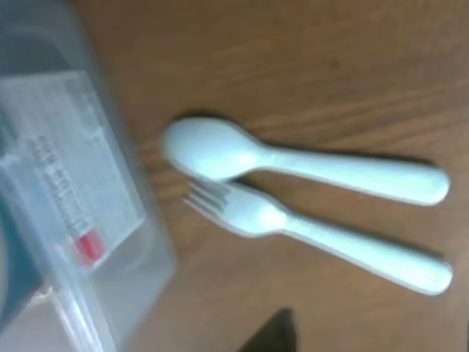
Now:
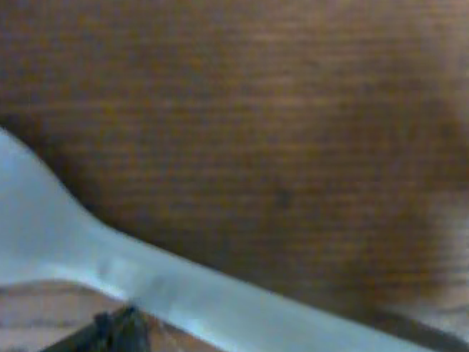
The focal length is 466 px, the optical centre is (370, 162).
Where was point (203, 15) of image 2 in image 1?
out of view
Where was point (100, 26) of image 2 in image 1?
[261, 11]
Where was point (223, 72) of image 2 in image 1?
[309, 19]
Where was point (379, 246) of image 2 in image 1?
[382, 77]
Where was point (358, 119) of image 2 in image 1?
[363, 27]
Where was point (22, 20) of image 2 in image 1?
[233, 15]
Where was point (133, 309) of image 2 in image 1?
on the gripper
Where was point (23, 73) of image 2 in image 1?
[237, 35]
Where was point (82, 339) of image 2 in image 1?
on the gripper
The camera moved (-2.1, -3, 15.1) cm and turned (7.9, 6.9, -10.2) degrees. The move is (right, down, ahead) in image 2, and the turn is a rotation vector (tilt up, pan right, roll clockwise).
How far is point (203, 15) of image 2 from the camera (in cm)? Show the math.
Same point in image 1: out of view, so can't triangulate
Depth by eye ≈ 9.1 cm
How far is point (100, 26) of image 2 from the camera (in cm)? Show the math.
Same point in image 1: (261, 11)
Lens distortion: small
Corrected for the turn = (261, 11) rotated by (-7.9, -6.9, 10.2) degrees = (228, 54)
Parallax in x = 228 - 100 = 128 px
Pixels from centre = 228 - 370 = -142 px
Depth = (focal length × move right - pixels from centre × move ahead) / parallax = (466 × (-2.1) - (-142) × 15.1) / 128 = (-978.6 - (-2144.2)) / 128 = 1165.6 / 128 = 9.1 cm
